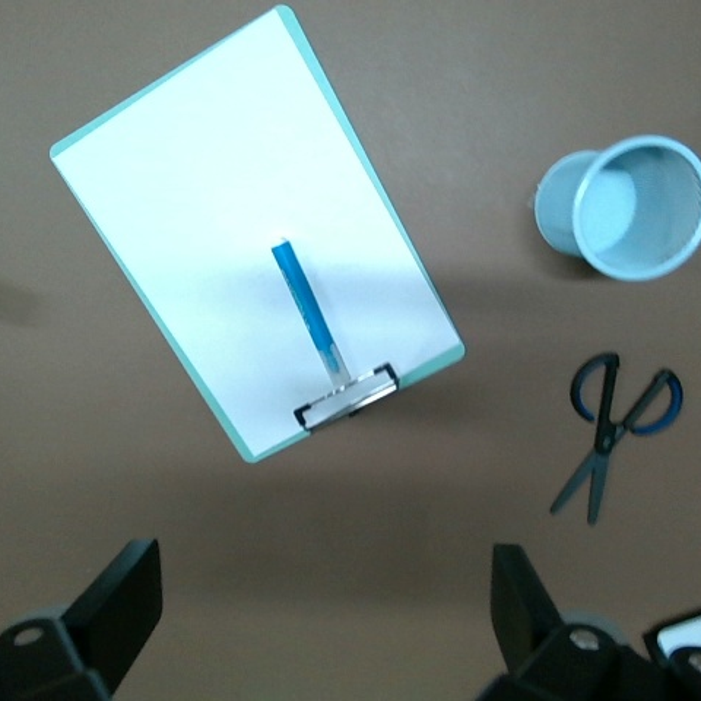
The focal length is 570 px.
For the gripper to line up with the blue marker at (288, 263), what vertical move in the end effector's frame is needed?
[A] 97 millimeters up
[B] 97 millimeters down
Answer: [A] 97 millimeters up
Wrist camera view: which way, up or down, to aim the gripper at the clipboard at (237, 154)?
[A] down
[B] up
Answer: [B] up
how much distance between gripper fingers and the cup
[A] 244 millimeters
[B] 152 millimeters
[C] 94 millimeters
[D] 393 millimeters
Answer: [D] 393 millimeters
